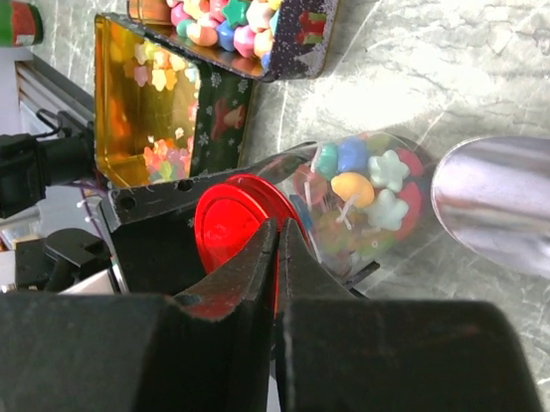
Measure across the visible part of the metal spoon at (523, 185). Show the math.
True size ≈ 5.4 cm
Endpoints: (513, 269), (530, 137)
Apparent size = sqrt((530 - 513)^2 + (269 - 137)^2) = 133 px
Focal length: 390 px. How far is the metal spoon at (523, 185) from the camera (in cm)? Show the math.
Depth = focal length * true size / apparent size = 390 * 5.4 / 133 = 15.8 cm
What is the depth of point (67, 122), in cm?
57.7
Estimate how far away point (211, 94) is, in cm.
29.2
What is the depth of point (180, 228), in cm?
23.7
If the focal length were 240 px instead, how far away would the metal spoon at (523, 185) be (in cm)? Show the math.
Depth = focal length * true size / apparent size = 240 * 5.4 / 133 = 9.7 cm
